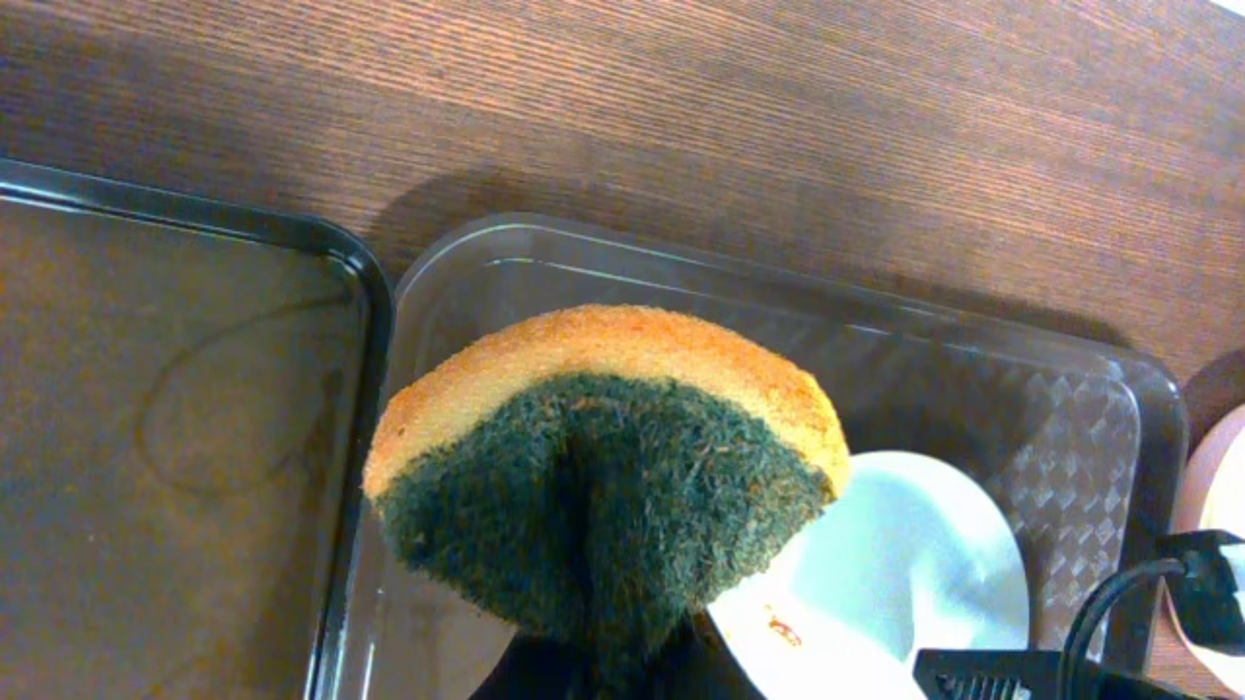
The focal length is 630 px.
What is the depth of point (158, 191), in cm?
18.3
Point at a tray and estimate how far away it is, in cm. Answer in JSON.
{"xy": [1047, 409], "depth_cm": 32.8}
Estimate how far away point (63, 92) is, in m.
0.19
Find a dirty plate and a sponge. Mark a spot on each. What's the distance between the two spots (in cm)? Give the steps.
Dirty plate: pixel (891, 582), depth: about 29.5 cm
Sponge: pixel (607, 459), depth: about 7.3 cm
Gap in the image plane: about 16.0 cm
Depth gap = 29.5 - 7.3 = 22.2 cm
Distance = sqrt(gap in the image plane^2 + depth gap^2) = sqrt(16.0^2 + 22.2^2) = 27.4 cm
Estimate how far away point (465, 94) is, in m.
0.23
